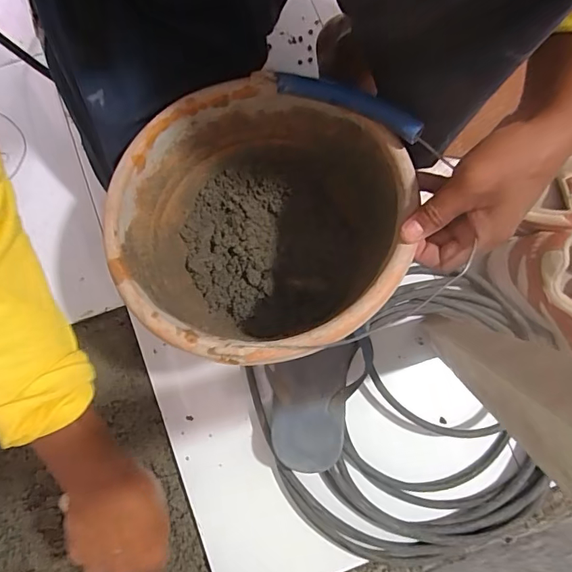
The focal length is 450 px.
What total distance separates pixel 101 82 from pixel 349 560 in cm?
59.4

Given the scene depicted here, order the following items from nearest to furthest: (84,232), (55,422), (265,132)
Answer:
(55,422) → (265,132) → (84,232)

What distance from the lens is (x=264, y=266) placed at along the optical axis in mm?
576

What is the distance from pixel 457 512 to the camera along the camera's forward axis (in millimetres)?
553

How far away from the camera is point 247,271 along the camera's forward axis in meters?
0.57

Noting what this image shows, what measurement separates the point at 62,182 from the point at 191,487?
1.432ft

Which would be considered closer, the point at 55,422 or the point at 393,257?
the point at 55,422

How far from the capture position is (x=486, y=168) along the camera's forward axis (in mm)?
340

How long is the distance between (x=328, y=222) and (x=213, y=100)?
7.93 inches

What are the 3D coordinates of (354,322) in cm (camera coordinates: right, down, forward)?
(5.5, 3.0, 37.1)

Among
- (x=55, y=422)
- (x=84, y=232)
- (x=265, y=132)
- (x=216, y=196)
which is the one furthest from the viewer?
(x=84, y=232)

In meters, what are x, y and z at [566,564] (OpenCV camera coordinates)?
(0.291, 0.291, 0.481)

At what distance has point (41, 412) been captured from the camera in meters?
0.33

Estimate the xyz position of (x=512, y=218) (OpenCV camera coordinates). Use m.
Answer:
(0.169, -0.051, 0.352)

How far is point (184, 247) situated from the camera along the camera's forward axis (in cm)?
54.2

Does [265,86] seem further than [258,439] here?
No

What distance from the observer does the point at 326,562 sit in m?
0.54

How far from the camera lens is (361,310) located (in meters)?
0.37

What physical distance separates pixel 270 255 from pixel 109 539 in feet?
1.16

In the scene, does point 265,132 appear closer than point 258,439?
Yes

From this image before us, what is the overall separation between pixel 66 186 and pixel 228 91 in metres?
0.30

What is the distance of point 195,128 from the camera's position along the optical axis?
1.513 feet

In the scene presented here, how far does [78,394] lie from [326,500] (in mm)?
327
